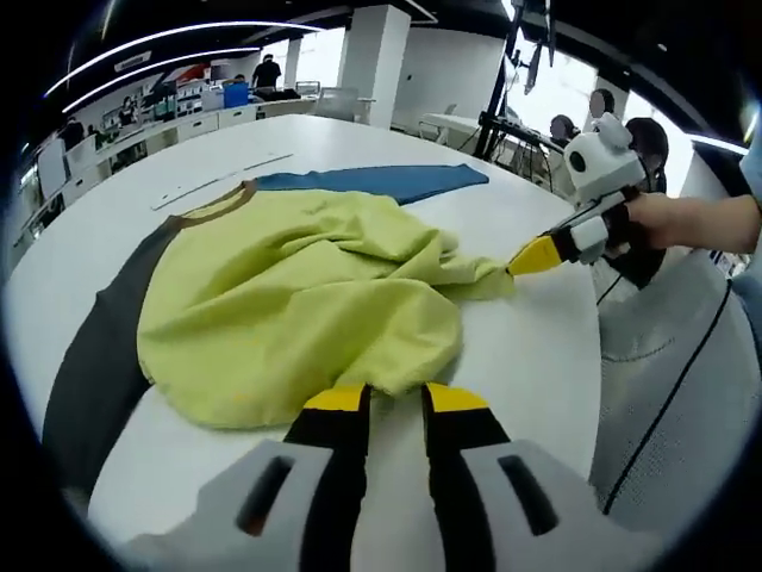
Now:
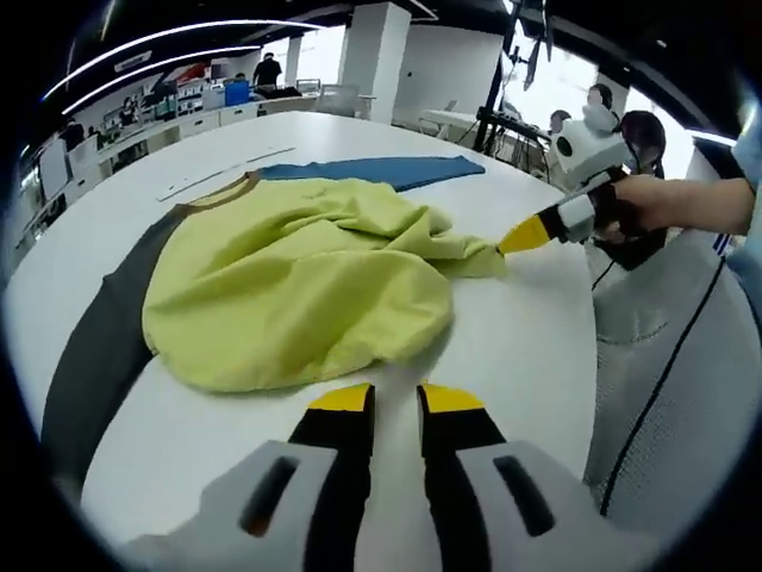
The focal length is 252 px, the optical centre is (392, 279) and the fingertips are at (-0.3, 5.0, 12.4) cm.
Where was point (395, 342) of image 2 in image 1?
[401, 373]
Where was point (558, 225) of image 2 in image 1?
[571, 248]
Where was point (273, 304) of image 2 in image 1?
[274, 336]
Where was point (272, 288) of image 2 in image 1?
[271, 317]
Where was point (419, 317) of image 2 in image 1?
[426, 348]
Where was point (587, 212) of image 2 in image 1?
[600, 235]
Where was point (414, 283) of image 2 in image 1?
[421, 311]
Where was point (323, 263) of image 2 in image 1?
[325, 293]
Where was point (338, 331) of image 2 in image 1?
[342, 363]
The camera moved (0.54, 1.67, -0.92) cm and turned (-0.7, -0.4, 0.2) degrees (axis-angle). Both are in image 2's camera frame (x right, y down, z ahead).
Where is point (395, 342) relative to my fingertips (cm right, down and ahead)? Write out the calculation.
In image 1: (401, 373)
Lens distortion: too large to triangulate
Estimated depth ≈ 14.4 cm
Right of the camera = (x − centre x) × depth / focal length = (395 − 392) × 14.4 / 252 = 0.2 cm
Down from the camera = (y − centre y) × depth / focal length = (342 − 279) × 14.4 / 252 = 3.6 cm
From the fingertips = (right, down, depth) − fingertips = (0.2, 3.6, 14.4) − (-0.3, 5.0, 12.4) = (0.5, -1.4, 2.0) cm
Between the fingers? no
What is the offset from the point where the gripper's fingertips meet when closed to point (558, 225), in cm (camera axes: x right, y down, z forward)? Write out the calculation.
In image 1: (571, 248)
Lens distortion: too large to triangulate
Estimated depth ≈ 18.1 cm
Right of the camera ≈ 14.5 cm
Down from the camera ≈ -4.7 cm
From the fingertips = (right, down, depth) − fingertips = (14.5, -4.7, 18.1) − (-0.3, 5.0, 12.4) = (14.8, -9.7, 5.7) cm
Between the fingers? no
